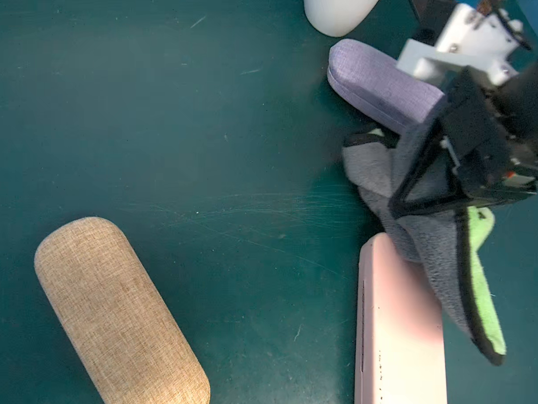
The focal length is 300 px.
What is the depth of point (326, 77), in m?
0.339
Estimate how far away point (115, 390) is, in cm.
18.8
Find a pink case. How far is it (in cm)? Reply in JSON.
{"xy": [401, 382], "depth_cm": 23.6}
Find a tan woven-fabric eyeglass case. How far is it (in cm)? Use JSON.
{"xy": [129, 342], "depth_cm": 19.6}
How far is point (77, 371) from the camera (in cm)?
21.3
